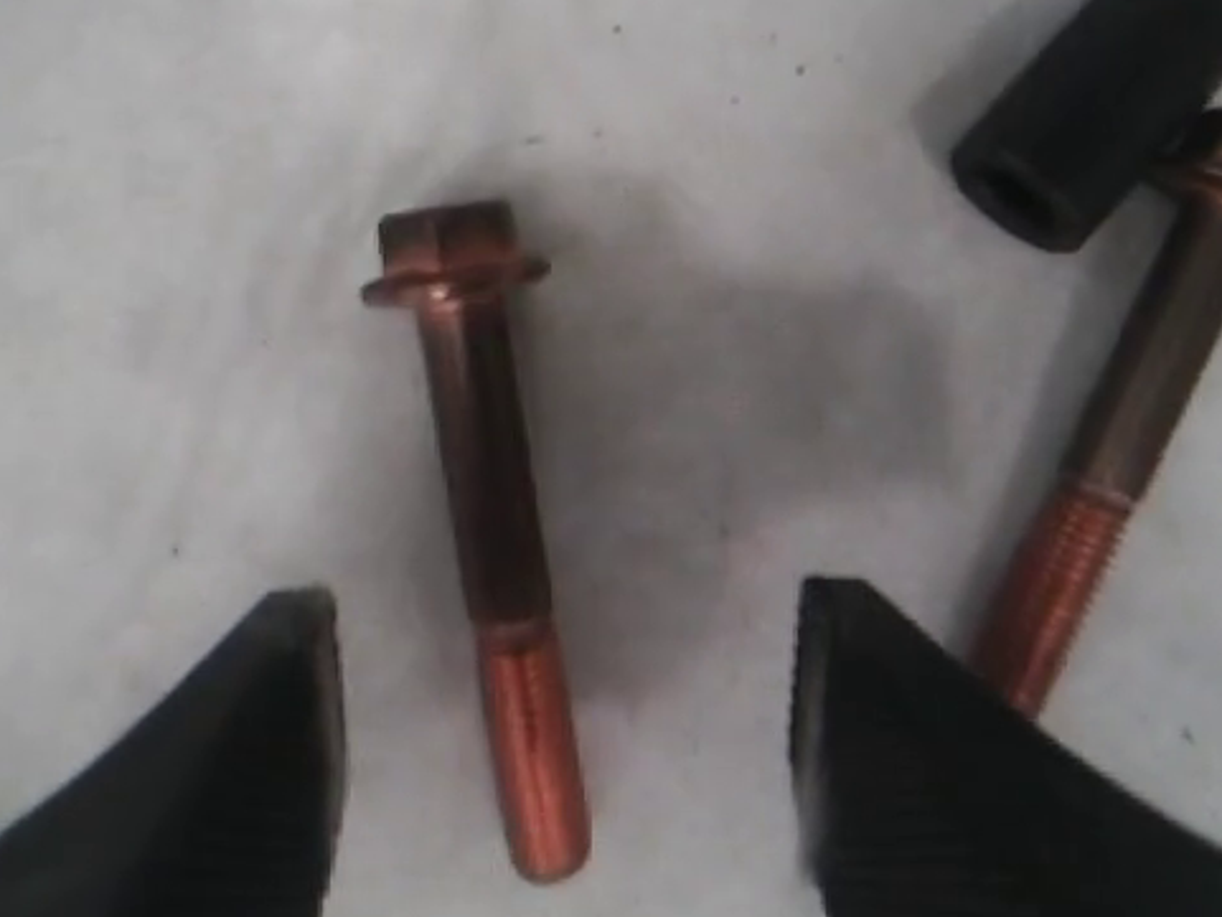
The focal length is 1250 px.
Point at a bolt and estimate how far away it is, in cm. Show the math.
Pixel: (494, 532)
Edges: (450, 206), (496, 794)
Size in the image = sqrt((496 - 450)**2 + (794 - 206)**2) = 590 px
Real size ~ 6.5 cm
Depth = focal length * real size / size in the image = 1250 * 6.5 / 590 = 13.8 cm
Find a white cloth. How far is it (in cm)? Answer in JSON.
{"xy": [47, 72], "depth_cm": 13.2}
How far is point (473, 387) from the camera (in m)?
0.130
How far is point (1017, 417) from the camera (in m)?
0.149
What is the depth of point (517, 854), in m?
0.137
